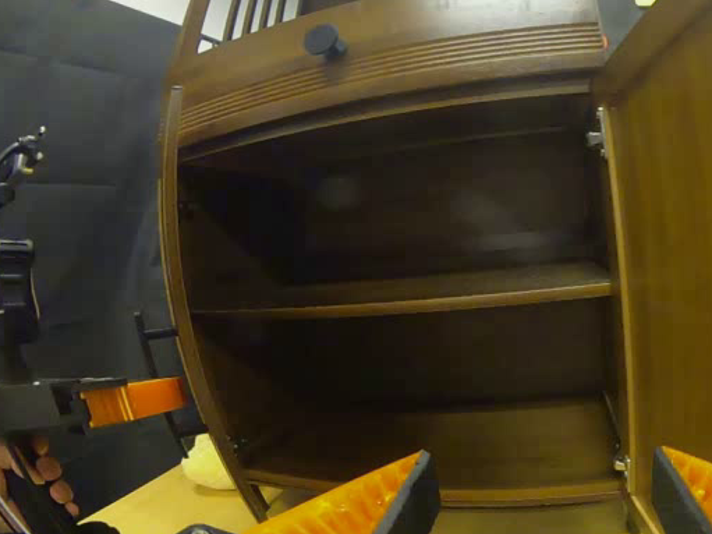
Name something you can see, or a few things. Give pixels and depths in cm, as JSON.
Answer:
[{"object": "round black knob", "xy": [325, 39], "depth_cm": 43.1}]

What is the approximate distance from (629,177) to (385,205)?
1.716 ft

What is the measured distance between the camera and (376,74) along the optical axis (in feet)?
1.46

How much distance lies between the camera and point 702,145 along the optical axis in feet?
0.57

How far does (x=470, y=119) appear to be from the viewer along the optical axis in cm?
50.9

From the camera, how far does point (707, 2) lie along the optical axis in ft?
0.42

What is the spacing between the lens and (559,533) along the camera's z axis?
1.537 ft

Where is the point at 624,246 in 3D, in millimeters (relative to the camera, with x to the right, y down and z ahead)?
(241, -21, 350)

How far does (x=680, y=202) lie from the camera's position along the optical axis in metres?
0.21

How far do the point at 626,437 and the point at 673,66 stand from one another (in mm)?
426

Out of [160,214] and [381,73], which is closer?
[381,73]

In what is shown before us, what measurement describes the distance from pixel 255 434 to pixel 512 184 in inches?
25.25

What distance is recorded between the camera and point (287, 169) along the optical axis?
80.4 centimetres

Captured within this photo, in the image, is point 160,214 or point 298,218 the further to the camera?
point 298,218

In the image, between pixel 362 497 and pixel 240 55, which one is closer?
pixel 362 497

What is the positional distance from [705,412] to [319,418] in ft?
2.36

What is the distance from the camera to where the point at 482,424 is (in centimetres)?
68.8

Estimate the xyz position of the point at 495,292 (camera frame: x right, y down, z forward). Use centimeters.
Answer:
(14.1, 3.0, 43.8)
